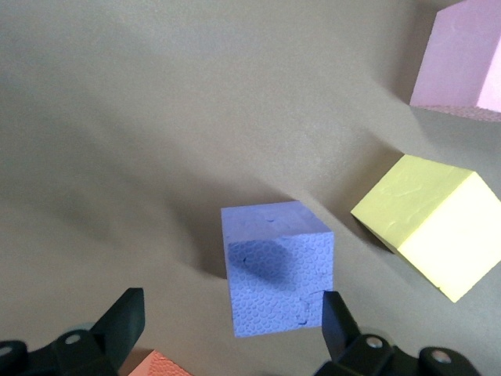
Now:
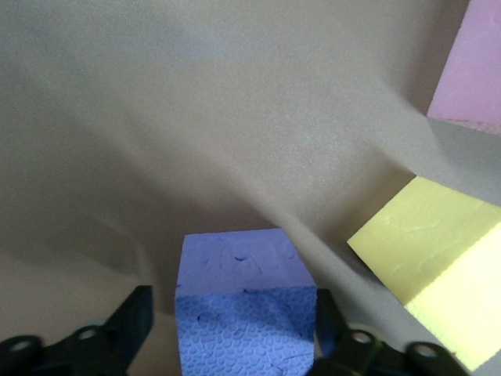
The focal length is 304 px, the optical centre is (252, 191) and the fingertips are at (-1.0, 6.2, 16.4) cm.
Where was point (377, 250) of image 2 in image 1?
[375, 213]
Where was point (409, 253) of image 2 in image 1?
[400, 212]
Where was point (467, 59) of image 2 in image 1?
[437, 58]
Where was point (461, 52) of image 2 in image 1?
[433, 53]
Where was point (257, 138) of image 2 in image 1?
[274, 128]
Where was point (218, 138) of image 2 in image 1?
[243, 130]
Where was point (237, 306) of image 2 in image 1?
[273, 249]
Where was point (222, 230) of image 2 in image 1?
[251, 204]
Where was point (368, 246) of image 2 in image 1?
[368, 211]
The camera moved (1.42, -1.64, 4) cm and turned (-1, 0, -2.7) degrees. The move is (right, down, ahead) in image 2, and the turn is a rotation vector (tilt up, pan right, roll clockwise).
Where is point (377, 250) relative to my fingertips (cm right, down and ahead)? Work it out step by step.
In image 1: (375, 213)
Lens distortion: small
Without the rotation = (375, 213) rotated by (1, 0, 2.7) degrees = (374, 213)
Parallax in y = 213 - 250 = -37 px
Pixels from centre = 213 - 191 = 22 px
Depth = (focal length × move down - pixels from centre × move ahead) / parallax = (304 × (-1.64) - 22 × 4) / (-37) = (-498.56 - 88) / (-37) = -586.56 / (-37) = 15.9 cm
Right of the camera = (x - centre x) × depth / focal length = (377 - 252) × 15.9 / 304 = 6.5 cm
Down from the camera = (y - centre y) × depth / focal length = (250 - 191) × 15.9 / 304 = 3.1 cm
From the fingertips = (right, down, depth) - fingertips = (6.5, 3.1, 15.9) - (-1.0, 6.2, 16.4) = (7.5, -3.1, -0.5) cm
Is that point where the fingertips would close? no
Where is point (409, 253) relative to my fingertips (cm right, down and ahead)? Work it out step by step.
In image 1: (400, 212)
Lens distortion: small
Without the rotation = (400, 212) rotated by (1, 0, 2.7) degrees = (399, 214)
Parallax in y = 214 - 253 = -39 px
Pixels from centre = 214 - 191 = 23 px
Depth = (focal length × move down - pixels from centre × move ahead) / parallax = (304 × (-1.64) - 23 × 4) / (-39) = (-498.56 - 92) / (-39) = -590.56 / (-39) = 15.1 cm
Right of the camera = (x - centre x) × depth / focal length = (409 - 252) × 15.1 / 304 = 7.8 cm
Down from the camera = (y - centre y) × depth / focal length = (253 - 191) × 15.1 / 304 = 3.1 cm
From the fingertips = (right, down, depth) - fingertips = (7.8, 3.1, 15.1) - (-1.0, 6.2, 16.4) = (8.8, -3.1, -1.3) cm
Is that point where the fingertips would close? no
